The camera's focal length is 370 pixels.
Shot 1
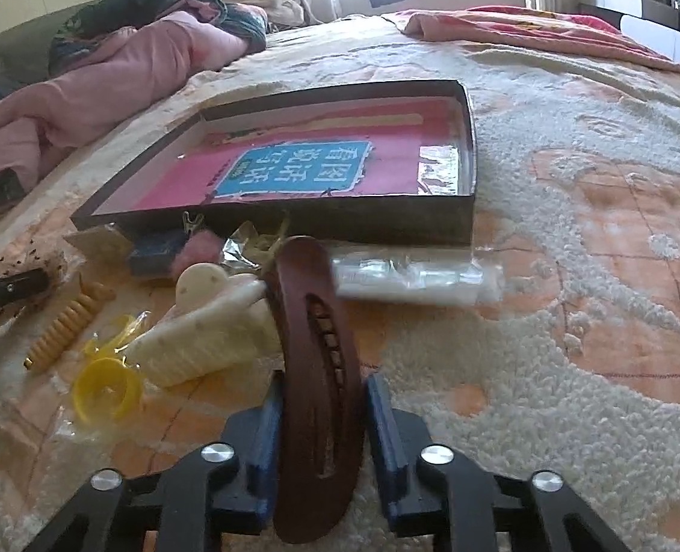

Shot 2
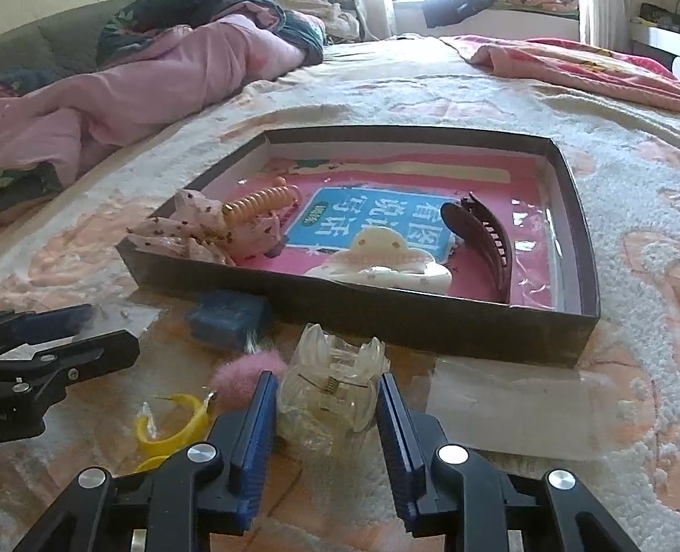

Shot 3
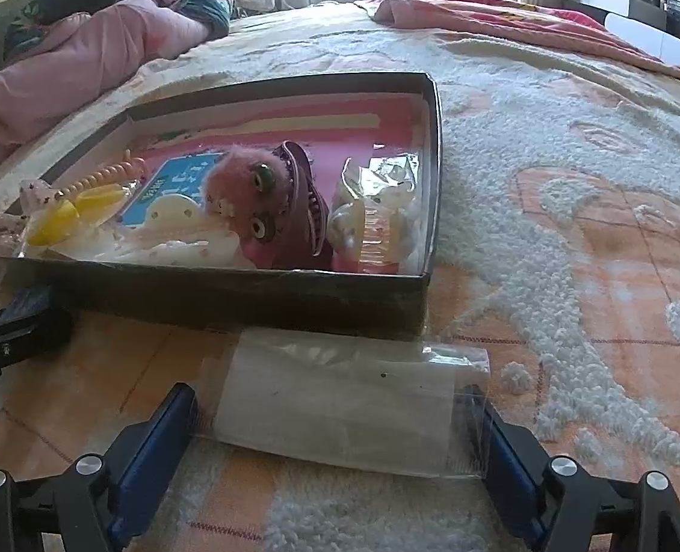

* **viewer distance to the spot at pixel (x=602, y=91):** 0.309 m
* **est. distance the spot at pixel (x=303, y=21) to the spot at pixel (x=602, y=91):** 0.882 m
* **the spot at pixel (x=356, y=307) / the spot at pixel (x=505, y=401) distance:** 0.058 m
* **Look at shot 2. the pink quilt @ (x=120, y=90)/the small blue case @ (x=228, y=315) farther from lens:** The pink quilt
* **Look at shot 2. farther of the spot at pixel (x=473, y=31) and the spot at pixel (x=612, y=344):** The spot at pixel (x=473, y=31)
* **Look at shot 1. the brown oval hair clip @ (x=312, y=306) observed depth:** 0.121 m
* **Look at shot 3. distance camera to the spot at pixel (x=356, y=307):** 0.113 m
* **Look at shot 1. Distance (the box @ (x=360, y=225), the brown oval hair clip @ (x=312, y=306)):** 0.074 m
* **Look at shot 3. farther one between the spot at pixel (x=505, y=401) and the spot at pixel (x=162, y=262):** The spot at pixel (x=162, y=262)
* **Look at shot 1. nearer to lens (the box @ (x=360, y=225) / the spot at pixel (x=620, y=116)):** The box @ (x=360, y=225)
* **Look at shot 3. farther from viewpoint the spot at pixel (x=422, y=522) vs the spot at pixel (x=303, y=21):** The spot at pixel (x=303, y=21)
